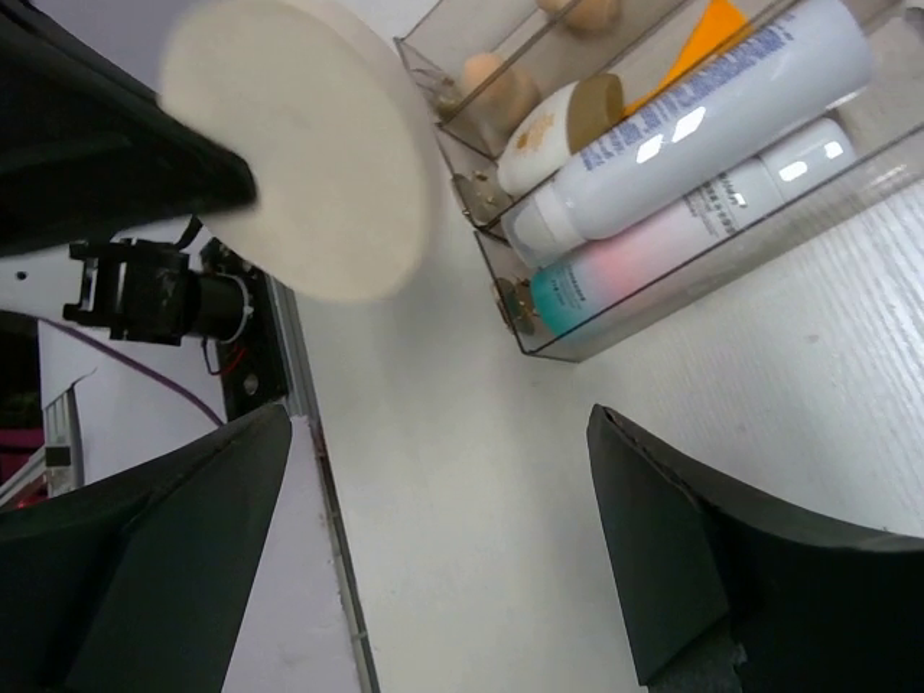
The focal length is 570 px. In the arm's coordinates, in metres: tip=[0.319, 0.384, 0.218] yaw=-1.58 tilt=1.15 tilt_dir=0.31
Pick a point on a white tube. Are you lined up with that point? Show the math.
White tube: pixel (806, 61)
Where the gripper would land if it went straight down: (665, 434)
Gap right in the image ~ 0.086 m
Gap up in the image ~ 0.142 m
Image right, in the arm's axes = (cos(yaw), sin(yaw)) = (cos(-1.58), sin(-1.58)) = (-0.009, -1.000)
Image up, in the arm's axes = (-sin(yaw), cos(yaw)) = (1.000, -0.009)
Move = gap right * image right + gap up * image up = 0.086 * (-0.009, -1.000) + 0.142 * (1.000, -0.009) = (0.141, -0.087) m
Goal = tip + move = (0.319, 0.384) + (0.141, -0.087) = (0.460, 0.297) m
Length of the move = sqrt(0.141**2 + (-0.087)**2) = 0.166 m
Lined up (within 0.02 m)? 0.166 >= 0.02, so no
